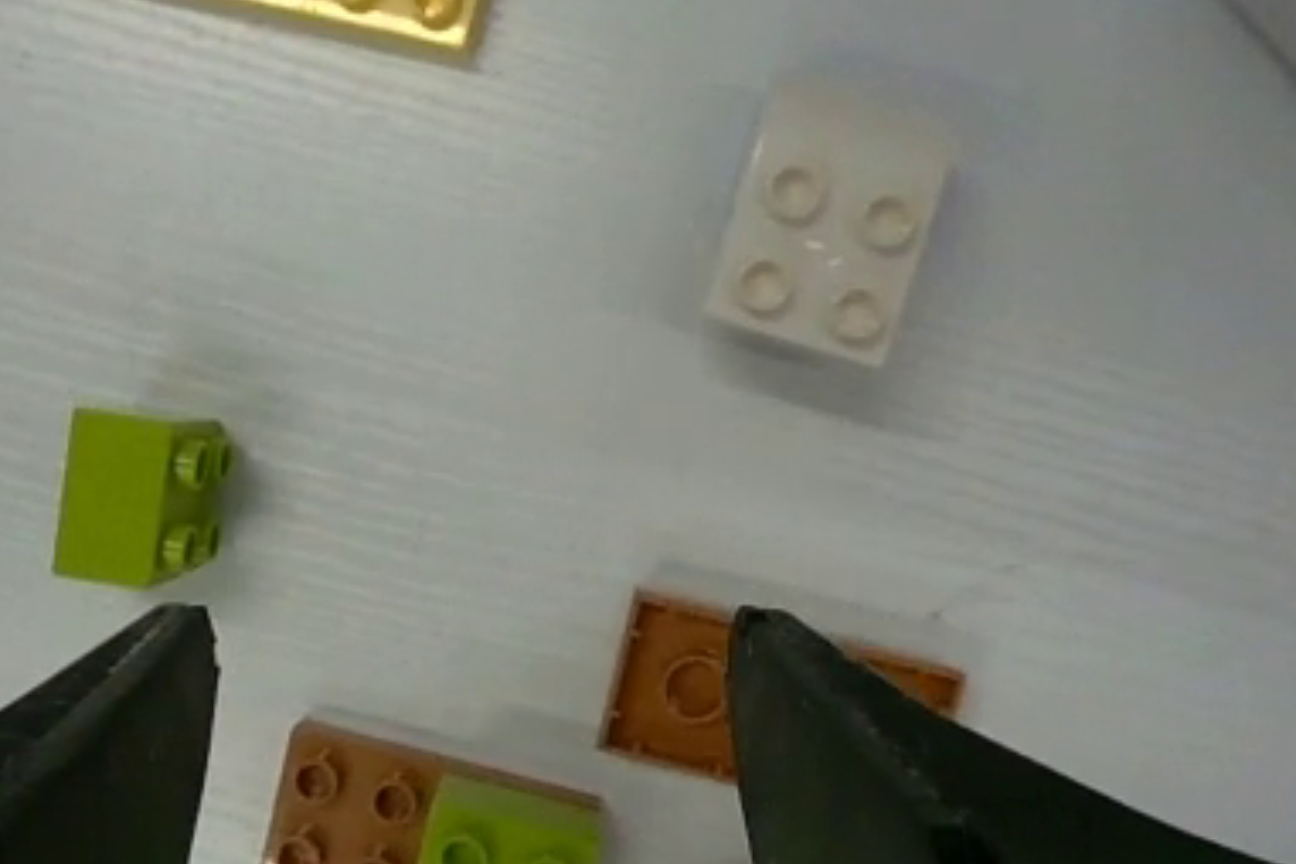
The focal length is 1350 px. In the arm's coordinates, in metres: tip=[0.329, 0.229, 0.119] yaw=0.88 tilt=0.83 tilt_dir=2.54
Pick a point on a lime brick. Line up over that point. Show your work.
Lime brick: pixel (511, 855)
Going straight down, the gripper lands at: (533, 536)
Error right in the picture ≈ -0.002 m
Error up in the picture ≈ -0.055 m
Picture right, in the arm's axes = (cos(yaw), sin(yaw)) = (cos(0.88), sin(0.88)) = (0.637, 0.771)
Picture up, in the arm's axes = (-sin(yaw), cos(yaw)) = (-0.771, 0.637)
Move = error right · picture right + error up · picture up = -0.002 · (0.637, 0.771) + (-0.055) · (-0.771, 0.637) = (0.041, -0.037) m
Target = tip + move = (0.329, 0.229) + (0.041, -0.037) = (0.370, 0.192) m
Length of the move = √(0.041² + (-0.037)²) = 0.055 m
Lined up before the move (within 0.02 m)? 0.055 ≥ 0.02, so no
